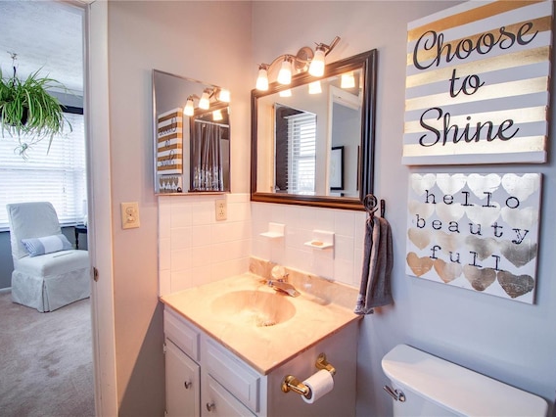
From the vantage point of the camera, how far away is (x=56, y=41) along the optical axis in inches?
99.6

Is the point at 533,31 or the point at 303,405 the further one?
the point at 303,405

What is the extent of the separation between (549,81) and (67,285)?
408 centimetres

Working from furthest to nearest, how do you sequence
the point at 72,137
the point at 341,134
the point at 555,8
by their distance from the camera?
the point at 72,137 → the point at 341,134 → the point at 555,8

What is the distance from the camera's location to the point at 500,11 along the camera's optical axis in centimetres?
85

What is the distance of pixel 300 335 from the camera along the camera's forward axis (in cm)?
107

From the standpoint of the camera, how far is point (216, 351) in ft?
3.66

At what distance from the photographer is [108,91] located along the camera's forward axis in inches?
48.1

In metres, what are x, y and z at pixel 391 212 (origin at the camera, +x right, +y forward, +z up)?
(0.45, 1.14, -0.02)

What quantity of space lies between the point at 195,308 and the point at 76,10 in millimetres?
1340

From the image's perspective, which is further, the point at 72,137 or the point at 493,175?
the point at 72,137

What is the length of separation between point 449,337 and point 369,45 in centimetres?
114

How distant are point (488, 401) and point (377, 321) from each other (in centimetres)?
44

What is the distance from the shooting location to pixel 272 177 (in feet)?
5.28

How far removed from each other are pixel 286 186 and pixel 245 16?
99 centimetres

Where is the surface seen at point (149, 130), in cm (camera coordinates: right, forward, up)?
(-58, 134, 35)

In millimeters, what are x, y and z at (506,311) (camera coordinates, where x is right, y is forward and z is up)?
(709, 883, -320)

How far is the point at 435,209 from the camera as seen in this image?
999 millimetres

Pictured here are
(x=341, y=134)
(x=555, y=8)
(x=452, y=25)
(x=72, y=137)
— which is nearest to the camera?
(x=555, y=8)

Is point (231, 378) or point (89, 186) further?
point (89, 186)

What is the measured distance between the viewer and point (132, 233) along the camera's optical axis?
1324mm

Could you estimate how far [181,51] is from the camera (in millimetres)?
1418

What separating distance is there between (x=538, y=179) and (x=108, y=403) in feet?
6.06
